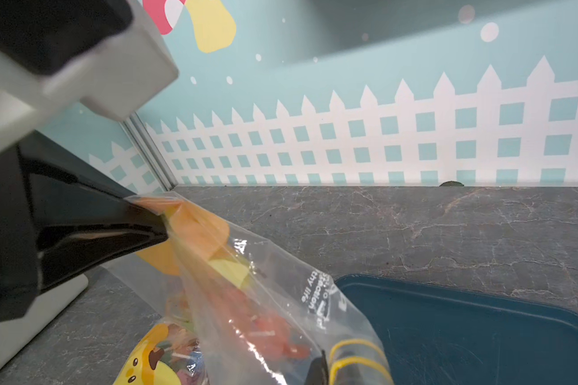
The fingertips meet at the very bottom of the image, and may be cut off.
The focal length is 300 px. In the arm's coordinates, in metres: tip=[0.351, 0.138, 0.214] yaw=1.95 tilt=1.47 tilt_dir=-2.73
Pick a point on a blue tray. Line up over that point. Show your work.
Blue tray: at (505, 374)
Going straight down, the gripper lands: below the image
Offset right in the image ≈ 0.108 m
Offset up in the image ≈ 0.100 m
Image right, in the arm's axes = (cos(yaw), sin(yaw)) = (cos(1.95), sin(1.95)) = (-0.370, 0.929)
Image up, in the arm's axes = (-sin(yaw), cos(yaw)) = (-0.929, -0.370)
Move = offset right * image right + offset up * image up = 0.108 * (-0.370, 0.929) + 0.100 * (-0.929, -0.370) = (-0.133, 0.063) m
New position = tip + move = (0.351, 0.138) + (-0.133, 0.063) = (0.218, 0.201) m
Length of the move = sqrt((-0.133)^2 + 0.063^2) = 0.147 m
Lined up to begin with (within 0.02 m)? 0.147 >= 0.02, so no
